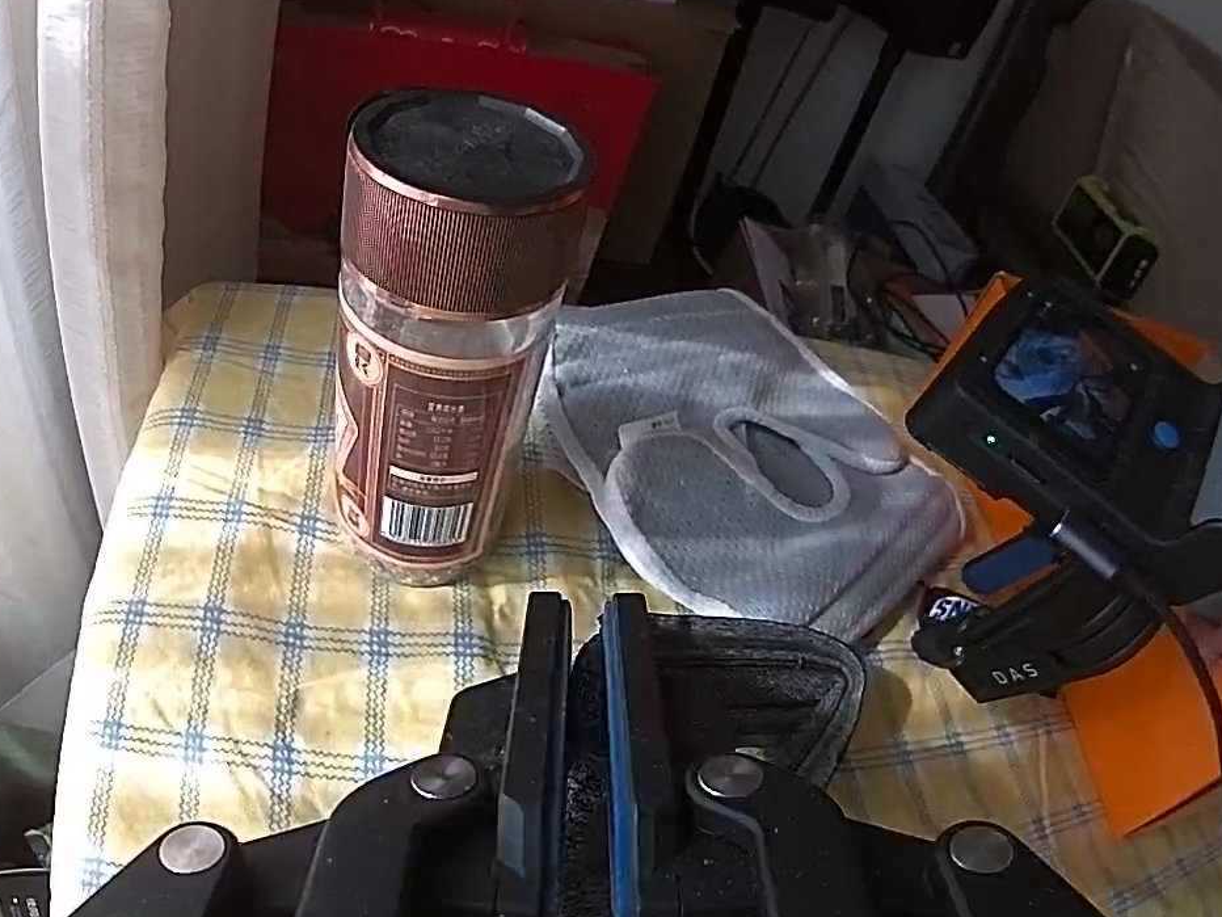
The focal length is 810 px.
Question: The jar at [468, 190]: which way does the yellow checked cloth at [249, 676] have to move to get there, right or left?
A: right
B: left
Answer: A

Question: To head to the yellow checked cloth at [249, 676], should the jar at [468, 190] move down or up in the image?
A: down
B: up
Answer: A

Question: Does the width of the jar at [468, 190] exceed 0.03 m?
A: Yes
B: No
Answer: A

